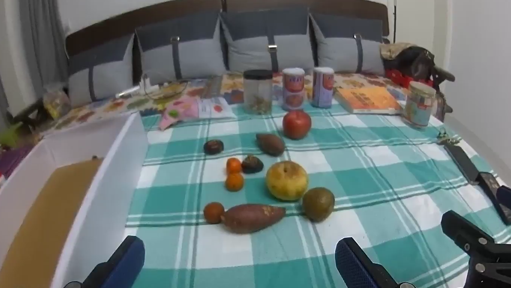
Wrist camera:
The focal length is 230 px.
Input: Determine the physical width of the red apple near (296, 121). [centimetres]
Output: 6.5 cm.
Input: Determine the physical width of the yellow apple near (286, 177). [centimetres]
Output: 6.6 cm.
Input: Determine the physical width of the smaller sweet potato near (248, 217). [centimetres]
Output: 3.9 cm.
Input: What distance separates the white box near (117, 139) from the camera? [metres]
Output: 0.382 m.
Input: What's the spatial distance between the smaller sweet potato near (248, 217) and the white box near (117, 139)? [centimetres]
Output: 27.5 cm.
